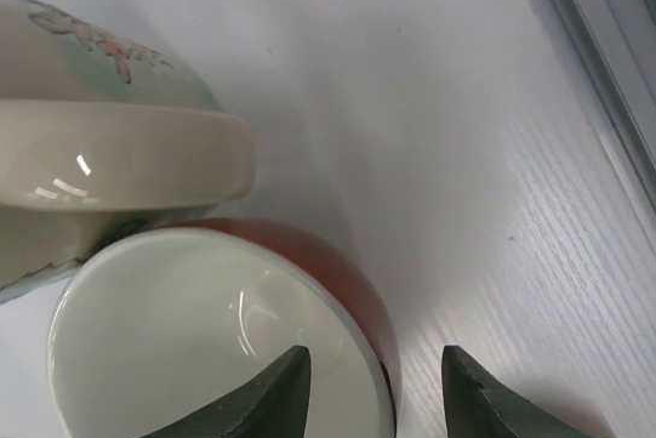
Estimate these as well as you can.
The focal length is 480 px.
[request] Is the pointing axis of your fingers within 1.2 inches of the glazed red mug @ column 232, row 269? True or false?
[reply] false
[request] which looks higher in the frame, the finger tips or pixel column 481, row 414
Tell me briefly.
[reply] In the frame, the finger tips appear higher than pixel column 481, row 414.
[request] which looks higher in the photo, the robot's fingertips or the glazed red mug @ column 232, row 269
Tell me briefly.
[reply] In the photo, the glazed red mug @ column 232, row 269 appears higher than the robot's fingertips.
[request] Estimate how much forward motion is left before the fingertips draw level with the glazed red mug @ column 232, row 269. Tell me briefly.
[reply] Around 1.9 inches forward.
